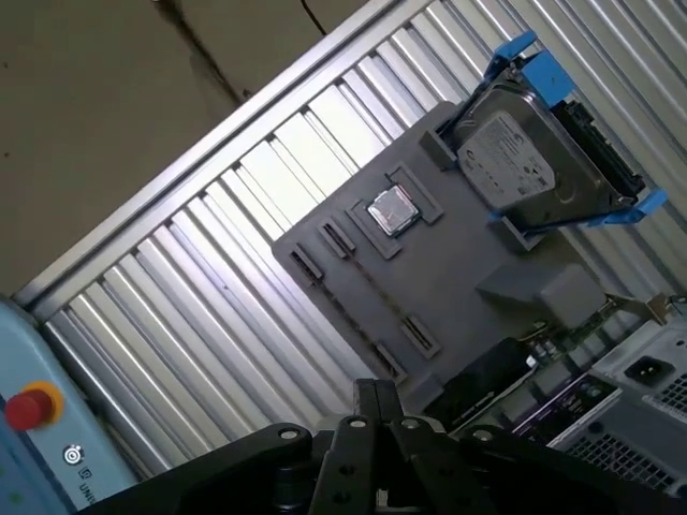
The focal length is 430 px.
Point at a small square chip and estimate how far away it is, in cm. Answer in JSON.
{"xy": [392, 209], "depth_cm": 35.7}
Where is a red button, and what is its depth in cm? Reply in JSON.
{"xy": [29, 408], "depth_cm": 31.9}
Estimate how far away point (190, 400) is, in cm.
37.8
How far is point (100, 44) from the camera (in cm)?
113.6
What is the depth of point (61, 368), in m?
0.345
